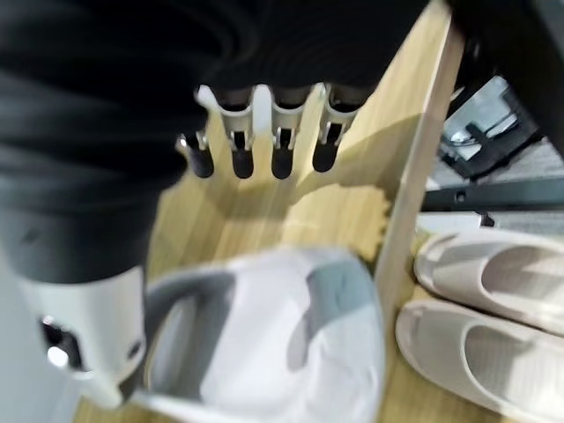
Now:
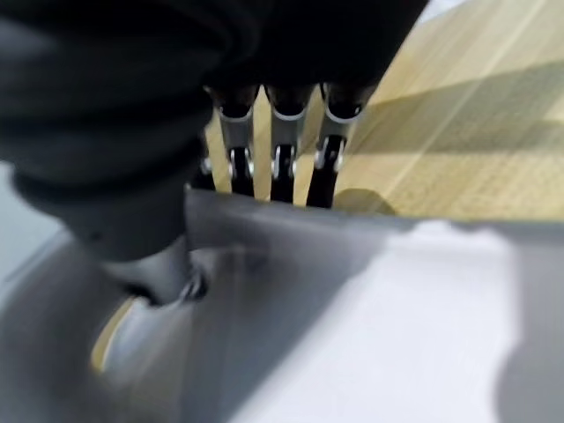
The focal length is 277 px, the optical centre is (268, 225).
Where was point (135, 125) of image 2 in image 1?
on the gripper
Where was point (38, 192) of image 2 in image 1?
on the gripper
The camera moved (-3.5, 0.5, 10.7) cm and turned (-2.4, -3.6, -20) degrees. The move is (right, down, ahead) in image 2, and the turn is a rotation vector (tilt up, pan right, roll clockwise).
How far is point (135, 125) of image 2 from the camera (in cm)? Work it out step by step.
Match in image 1: it moves with the camera, so can't triangulate
Estimated depth ≈ 5.1 cm
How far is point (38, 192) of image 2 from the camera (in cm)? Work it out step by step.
Match in image 1: it moves with the camera, so can't triangulate
Estimated depth ≈ 5.4 cm
